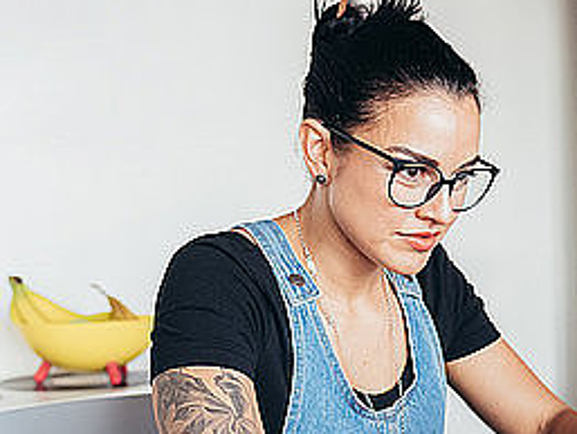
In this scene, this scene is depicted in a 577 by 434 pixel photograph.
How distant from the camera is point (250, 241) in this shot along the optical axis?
146cm

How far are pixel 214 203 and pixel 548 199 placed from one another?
1.28 meters

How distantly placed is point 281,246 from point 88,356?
966 mm

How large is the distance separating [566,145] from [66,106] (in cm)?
176

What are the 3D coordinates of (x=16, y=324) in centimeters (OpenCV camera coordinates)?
(-52, 21, 244)

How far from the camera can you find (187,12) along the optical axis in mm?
2838

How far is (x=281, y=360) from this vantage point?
1408 mm

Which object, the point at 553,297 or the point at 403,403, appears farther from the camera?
the point at 553,297

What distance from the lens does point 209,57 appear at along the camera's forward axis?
9.43 feet

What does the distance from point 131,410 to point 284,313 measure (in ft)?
0.96

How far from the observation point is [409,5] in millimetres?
1520

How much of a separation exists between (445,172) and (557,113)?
8.12 feet

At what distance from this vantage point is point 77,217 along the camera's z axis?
2626mm

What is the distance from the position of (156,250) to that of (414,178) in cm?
143

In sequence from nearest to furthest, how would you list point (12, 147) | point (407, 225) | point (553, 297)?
point (407, 225) < point (12, 147) < point (553, 297)

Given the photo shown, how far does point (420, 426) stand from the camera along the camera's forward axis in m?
1.50

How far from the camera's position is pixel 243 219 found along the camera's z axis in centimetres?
293

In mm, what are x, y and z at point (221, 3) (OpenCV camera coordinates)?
(-153, -485, 2901)

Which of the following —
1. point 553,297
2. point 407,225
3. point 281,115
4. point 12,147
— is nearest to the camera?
point 407,225

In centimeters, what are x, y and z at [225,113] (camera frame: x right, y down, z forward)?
(-14, -24, 290)

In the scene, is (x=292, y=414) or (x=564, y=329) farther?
(x=564, y=329)

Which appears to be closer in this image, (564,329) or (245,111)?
(245,111)

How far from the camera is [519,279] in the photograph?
3634mm
